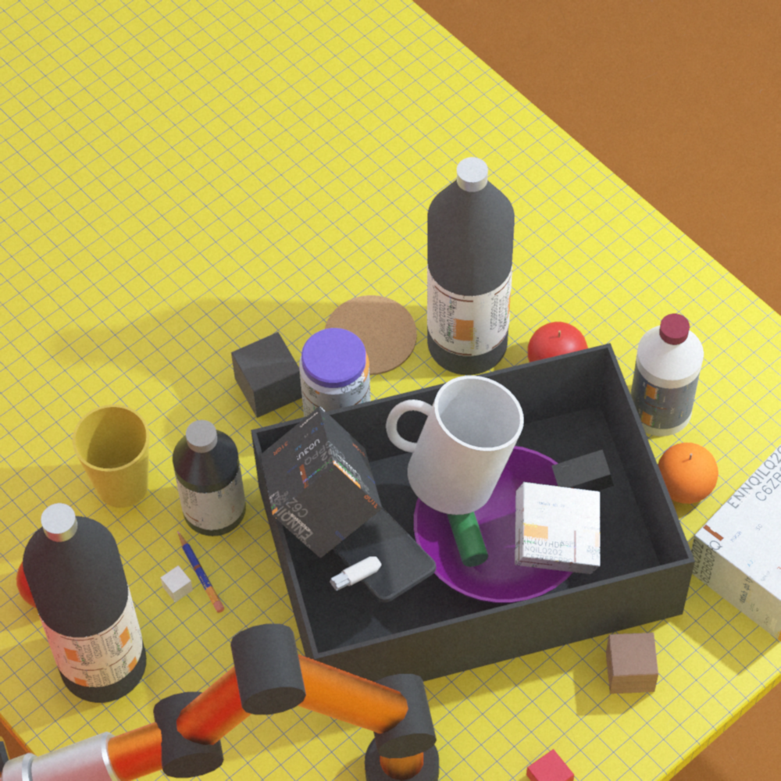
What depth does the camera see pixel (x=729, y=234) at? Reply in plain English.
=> The camera is separated from pixel (x=729, y=234) by 10.6 feet.
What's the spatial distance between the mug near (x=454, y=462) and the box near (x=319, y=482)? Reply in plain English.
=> The segment joining the mug near (x=454, y=462) and the box near (x=319, y=482) has a length of 0.5 feet.
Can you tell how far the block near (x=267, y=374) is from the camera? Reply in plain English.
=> The block near (x=267, y=374) lies at roughly 7.6 feet from the camera.
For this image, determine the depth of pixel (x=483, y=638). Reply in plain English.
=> Looking through the camera, pixel (x=483, y=638) is about 7.0 feet away.
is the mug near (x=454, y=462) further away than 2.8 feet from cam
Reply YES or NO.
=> YES
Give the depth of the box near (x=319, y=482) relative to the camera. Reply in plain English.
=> Along the camera's viewing axis, the box near (x=319, y=482) is 6.8 feet out.
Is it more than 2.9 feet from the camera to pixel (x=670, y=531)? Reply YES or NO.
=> YES
